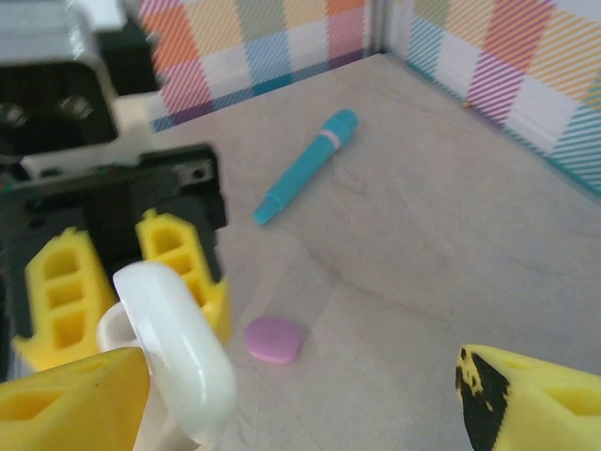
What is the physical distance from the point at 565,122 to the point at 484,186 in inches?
5.53

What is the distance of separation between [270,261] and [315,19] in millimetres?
516

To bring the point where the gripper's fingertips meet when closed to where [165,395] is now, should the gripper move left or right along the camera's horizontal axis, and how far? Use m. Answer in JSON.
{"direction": "left", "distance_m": 0.036}

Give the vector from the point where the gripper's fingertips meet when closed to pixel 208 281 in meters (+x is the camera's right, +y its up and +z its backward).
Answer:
(-0.033, 0.015, -0.042)

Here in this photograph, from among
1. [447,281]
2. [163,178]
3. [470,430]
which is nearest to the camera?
[470,430]

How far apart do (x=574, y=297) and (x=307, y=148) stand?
0.370 meters

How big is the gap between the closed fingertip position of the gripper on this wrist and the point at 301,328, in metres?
0.319

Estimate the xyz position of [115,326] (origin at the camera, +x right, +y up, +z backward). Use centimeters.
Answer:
(-5.8, -3.2, -11.7)

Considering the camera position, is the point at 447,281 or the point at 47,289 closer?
the point at 47,289

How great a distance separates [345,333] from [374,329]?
3.1 cm

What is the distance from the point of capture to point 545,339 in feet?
1.213

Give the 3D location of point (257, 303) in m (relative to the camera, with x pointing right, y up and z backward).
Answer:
(-0.044, -0.089, -0.426)

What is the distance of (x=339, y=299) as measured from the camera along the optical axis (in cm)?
42.0

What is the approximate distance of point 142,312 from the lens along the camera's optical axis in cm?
10.4

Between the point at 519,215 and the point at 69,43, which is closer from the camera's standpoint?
the point at 69,43

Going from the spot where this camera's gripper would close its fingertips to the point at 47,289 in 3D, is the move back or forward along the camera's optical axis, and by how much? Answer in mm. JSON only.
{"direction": "forward", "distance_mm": 28}

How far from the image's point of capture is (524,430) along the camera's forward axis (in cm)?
6.7

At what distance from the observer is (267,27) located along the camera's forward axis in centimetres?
68.1

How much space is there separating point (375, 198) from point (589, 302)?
264 mm

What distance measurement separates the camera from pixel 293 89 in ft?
2.294

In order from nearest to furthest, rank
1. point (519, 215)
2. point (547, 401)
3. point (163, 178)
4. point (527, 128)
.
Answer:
point (547, 401), point (163, 178), point (519, 215), point (527, 128)

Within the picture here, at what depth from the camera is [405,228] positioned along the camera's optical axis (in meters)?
0.473

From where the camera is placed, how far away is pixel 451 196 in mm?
498

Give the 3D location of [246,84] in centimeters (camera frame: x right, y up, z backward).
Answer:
(-10.0, 28.7, -74.1)

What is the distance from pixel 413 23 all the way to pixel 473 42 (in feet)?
0.504

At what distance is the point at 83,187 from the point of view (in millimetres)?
145

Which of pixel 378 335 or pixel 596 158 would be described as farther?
pixel 596 158
